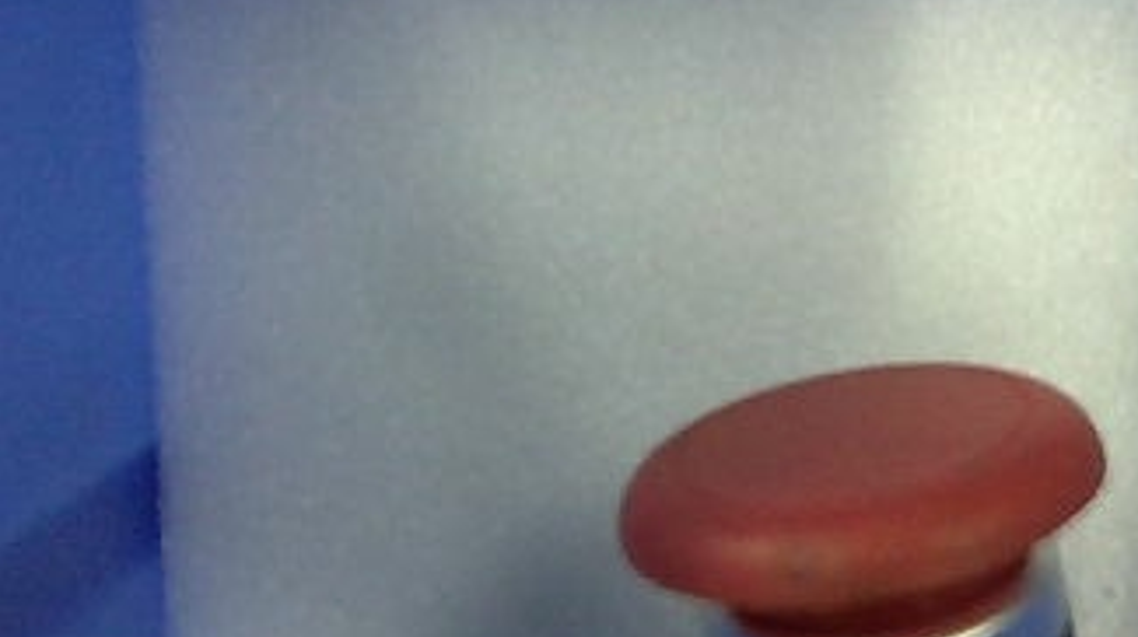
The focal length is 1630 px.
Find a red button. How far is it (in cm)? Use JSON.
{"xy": [866, 505], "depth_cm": 13.0}
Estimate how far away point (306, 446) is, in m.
0.165
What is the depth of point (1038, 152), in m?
0.160
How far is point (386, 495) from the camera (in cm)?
16.5
